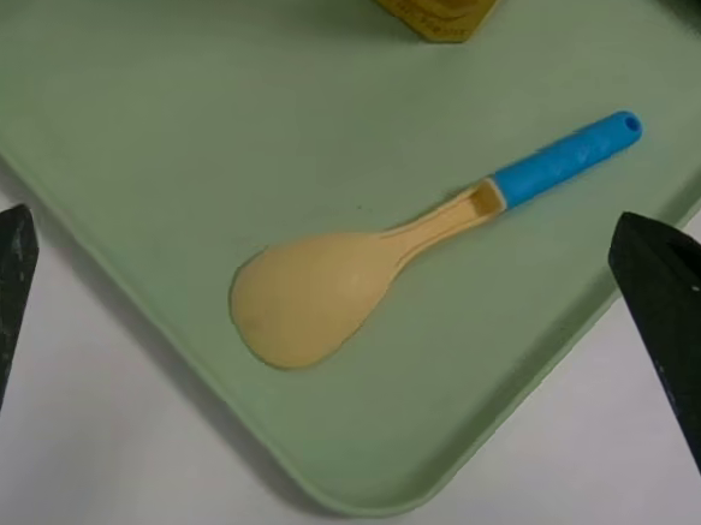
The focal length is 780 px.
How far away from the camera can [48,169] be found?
265 mm

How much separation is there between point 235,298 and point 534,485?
4.89 inches

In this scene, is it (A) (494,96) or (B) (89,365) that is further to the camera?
(A) (494,96)

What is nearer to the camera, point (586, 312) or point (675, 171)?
point (586, 312)

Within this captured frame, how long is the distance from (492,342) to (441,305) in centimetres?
2.3

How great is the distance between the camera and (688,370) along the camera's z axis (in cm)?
10.6

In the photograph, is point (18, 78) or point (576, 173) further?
point (576, 173)

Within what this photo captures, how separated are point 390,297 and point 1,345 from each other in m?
0.190

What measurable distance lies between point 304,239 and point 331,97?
0.060 m

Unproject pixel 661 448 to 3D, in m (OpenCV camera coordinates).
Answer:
(0.112, 0.068, 0.295)

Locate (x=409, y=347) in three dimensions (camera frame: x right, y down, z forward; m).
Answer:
(0.020, 0.030, 0.280)

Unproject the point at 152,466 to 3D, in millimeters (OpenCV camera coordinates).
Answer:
(-66, 68, 252)

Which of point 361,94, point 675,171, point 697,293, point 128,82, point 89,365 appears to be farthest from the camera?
point 675,171

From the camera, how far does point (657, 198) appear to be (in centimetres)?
31.9

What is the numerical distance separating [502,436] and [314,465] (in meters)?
0.069

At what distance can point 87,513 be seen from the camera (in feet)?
0.799

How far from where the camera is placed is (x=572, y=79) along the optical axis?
32.3 centimetres

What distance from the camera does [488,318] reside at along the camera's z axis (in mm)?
290

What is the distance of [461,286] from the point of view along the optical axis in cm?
29.0

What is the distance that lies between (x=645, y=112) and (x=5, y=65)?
0.821 feet

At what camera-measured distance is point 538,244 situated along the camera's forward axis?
11.88 inches

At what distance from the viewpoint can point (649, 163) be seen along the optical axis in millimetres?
321

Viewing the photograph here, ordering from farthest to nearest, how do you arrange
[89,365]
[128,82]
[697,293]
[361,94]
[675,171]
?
[675,171], [361,94], [128,82], [89,365], [697,293]
